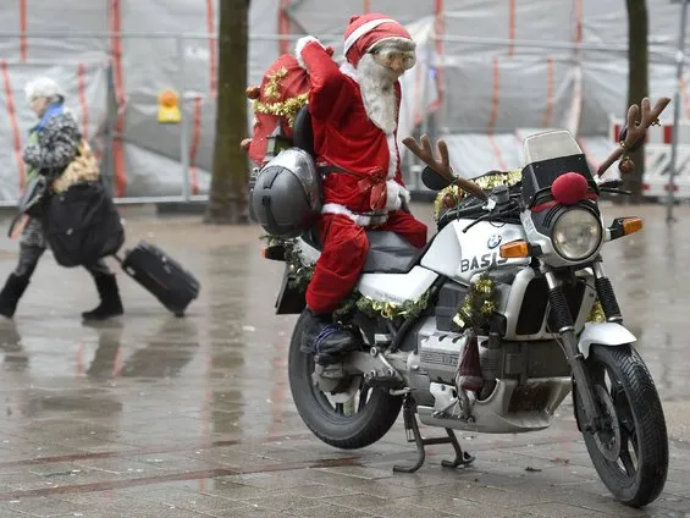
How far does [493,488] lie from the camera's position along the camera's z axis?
22.6 feet

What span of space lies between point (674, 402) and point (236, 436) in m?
2.41

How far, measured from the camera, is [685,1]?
64.5 feet

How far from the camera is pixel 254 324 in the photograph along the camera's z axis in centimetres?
1238

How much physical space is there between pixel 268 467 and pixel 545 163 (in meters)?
1.72

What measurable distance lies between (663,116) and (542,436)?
17330 millimetres

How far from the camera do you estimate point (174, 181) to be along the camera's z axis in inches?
899

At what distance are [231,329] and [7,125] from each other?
10.4 meters

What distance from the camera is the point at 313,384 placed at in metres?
7.89

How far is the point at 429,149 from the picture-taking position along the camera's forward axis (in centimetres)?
678

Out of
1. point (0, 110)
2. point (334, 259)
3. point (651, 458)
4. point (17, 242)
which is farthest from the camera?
point (0, 110)

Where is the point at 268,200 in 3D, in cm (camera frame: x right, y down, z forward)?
(-32, -24, 746)

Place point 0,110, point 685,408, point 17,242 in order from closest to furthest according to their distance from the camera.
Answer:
point 685,408 → point 17,242 → point 0,110

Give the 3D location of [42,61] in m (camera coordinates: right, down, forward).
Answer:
(-3.75, -2.44, 22.02)

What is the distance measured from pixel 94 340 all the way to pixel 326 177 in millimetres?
4409

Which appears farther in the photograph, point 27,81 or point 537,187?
point 27,81

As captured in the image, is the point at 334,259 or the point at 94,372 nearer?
the point at 334,259

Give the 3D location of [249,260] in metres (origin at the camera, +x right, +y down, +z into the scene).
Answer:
(-0.88, 0.02, 16.37)

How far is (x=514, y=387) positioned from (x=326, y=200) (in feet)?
4.30

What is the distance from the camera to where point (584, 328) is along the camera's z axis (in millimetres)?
6632

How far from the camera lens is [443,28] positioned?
87.8ft

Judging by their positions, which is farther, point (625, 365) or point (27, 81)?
point (27, 81)

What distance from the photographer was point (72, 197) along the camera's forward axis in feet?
41.1
